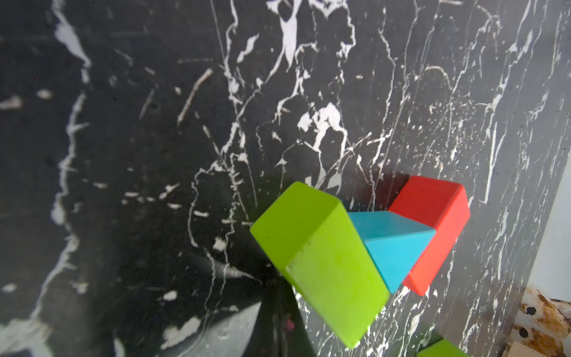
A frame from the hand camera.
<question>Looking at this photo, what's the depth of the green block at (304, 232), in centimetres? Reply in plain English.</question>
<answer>The green block at (304, 232) sits 6.7 cm from the camera.</answer>
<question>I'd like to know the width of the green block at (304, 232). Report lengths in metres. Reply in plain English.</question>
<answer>The span of the green block at (304, 232) from edge to edge is 0.028 m.</answer>
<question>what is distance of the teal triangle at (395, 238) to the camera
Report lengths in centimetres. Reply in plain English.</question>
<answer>The distance from the camera to the teal triangle at (395, 238) is 8.5 cm.</answer>
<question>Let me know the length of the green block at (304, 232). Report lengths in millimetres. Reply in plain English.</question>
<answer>At full length, the green block at (304, 232) measures close to 61 mm.</answer>
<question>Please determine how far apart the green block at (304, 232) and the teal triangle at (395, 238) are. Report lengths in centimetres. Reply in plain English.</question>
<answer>The segment joining the green block at (304, 232) and the teal triangle at (395, 238) has a length of 4.6 cm.</answer>
